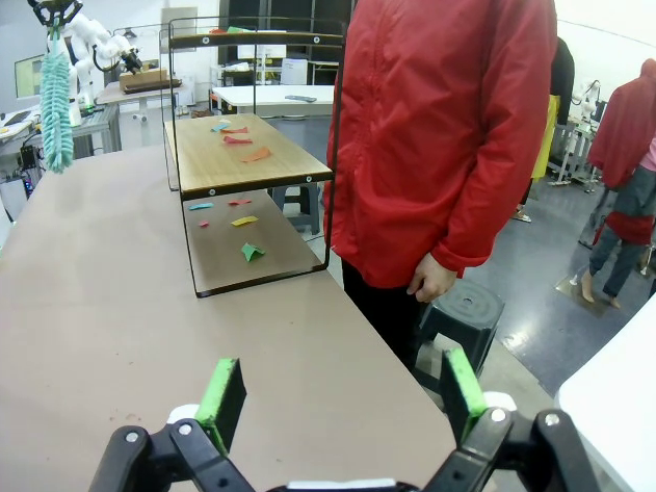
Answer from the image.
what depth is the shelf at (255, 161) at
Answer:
51.8 cm, roughly.
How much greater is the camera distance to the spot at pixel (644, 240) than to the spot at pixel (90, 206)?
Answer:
Close to 78.5 cm.
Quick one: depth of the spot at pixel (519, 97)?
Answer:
I'd say 43.2 cm.
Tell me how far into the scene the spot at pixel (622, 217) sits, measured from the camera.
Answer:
Approximately 156.7 cm.
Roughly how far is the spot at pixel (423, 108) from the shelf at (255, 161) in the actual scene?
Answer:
The distance is about 25.4 cm.
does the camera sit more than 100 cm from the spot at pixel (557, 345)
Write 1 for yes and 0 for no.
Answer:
1
